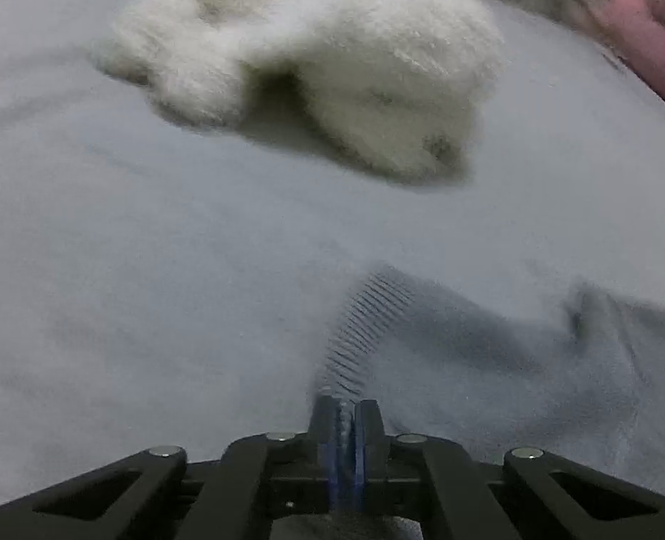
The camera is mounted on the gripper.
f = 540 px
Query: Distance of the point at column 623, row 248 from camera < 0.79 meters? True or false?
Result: true
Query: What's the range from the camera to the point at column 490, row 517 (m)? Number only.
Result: 0.072
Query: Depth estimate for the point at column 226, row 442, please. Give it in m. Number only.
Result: 0.164
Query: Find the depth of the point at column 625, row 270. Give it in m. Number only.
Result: 0.321
